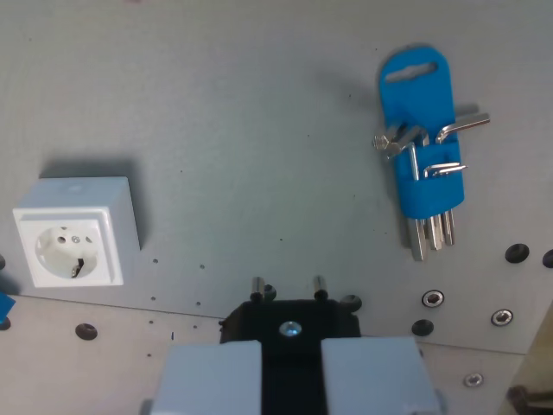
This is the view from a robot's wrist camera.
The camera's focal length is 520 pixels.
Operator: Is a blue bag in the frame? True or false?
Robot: False
